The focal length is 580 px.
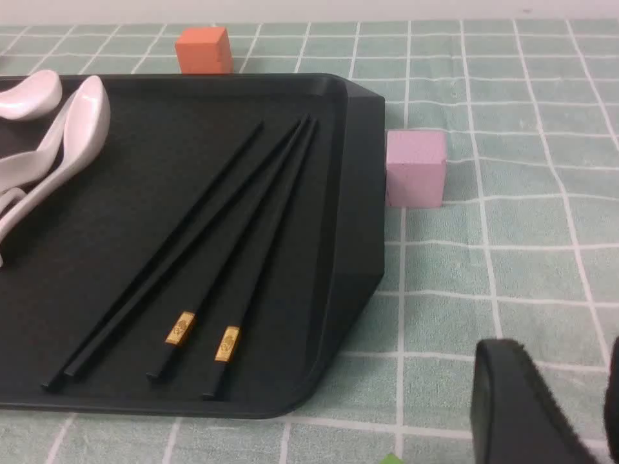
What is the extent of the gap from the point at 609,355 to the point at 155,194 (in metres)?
0.30

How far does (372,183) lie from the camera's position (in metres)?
0.32

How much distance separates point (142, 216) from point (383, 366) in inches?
6.76

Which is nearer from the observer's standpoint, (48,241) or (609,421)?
(609,421)

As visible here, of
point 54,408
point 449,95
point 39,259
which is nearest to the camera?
point 54,408

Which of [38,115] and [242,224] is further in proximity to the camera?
[38,115]

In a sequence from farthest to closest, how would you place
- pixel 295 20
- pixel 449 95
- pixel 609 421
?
pixel 295 20 > pixel 449 95 > pixel 609 421

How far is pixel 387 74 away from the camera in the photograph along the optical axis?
0.46 meters

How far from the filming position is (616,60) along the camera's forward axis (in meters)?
0.45

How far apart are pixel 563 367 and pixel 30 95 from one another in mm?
389

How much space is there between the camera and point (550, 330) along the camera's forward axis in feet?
0.88

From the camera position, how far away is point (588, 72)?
0.44 metres

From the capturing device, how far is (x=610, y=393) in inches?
4.32

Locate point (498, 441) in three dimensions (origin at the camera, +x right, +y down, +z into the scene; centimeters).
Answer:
(2.8, 3.1, 8.6)

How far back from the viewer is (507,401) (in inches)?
3.75

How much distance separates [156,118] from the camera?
1.393 feet

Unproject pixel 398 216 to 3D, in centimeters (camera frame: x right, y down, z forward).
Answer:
(5.1, -0.9, 33.4)

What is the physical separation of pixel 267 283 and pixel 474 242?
11.3 cm

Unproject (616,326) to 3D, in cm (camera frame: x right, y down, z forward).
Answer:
(14.0, 4.3, 26.6)

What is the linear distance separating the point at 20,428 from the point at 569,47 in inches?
18.08

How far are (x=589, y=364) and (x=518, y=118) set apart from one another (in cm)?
20.1

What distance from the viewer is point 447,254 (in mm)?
307

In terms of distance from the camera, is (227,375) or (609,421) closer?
(609,421)
